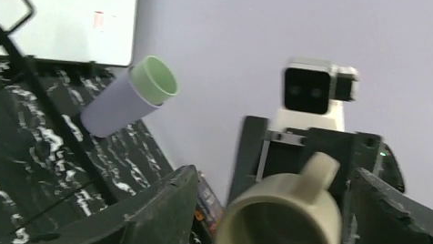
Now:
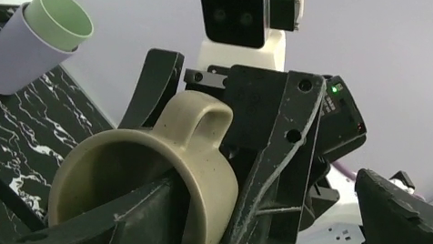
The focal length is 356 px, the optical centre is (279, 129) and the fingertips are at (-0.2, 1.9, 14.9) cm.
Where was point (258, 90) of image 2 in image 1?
[331, 147]
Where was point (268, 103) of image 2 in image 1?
[340, 156]
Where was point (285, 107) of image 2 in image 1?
[356, 159]
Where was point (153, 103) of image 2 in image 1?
[252, 158]
